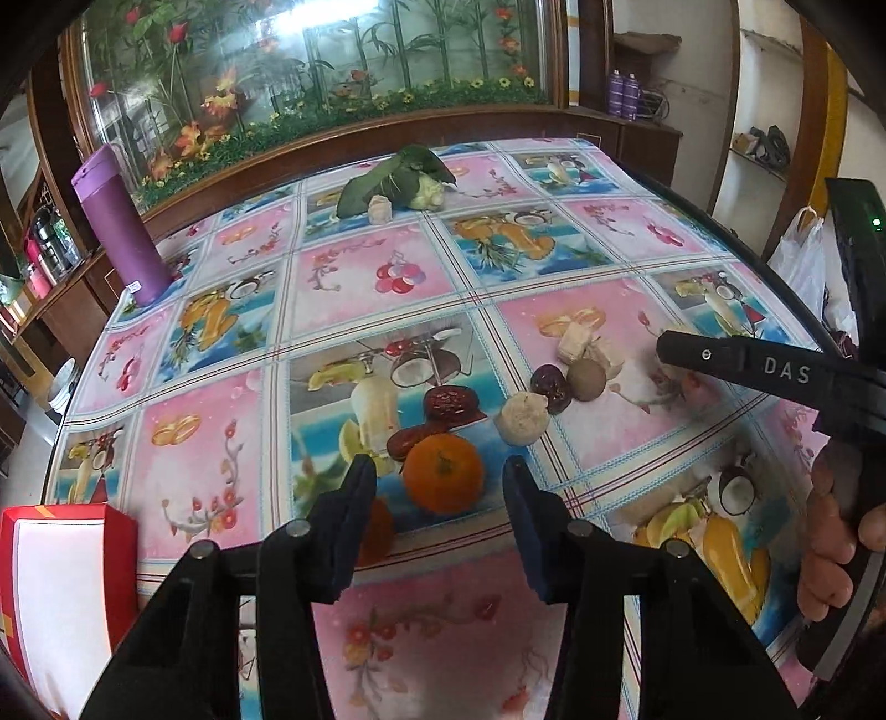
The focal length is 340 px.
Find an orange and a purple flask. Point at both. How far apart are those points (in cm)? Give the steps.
Orange: pixel (444, 468), depth ≈ 12.9 cm
Purple flask: pixel (613, 106), depth ≈ 90.5 cm
Gap across the image ≈ 130.1 cm
Depth gap = 90.5 − 12.9 = 77.6 cm
Total distance = √(gap across the image² + depth gap²) = √(130.1² + 77.6²) = 151.5 cm
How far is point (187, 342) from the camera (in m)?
0.243
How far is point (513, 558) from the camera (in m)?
0.130
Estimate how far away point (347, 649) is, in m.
0.107
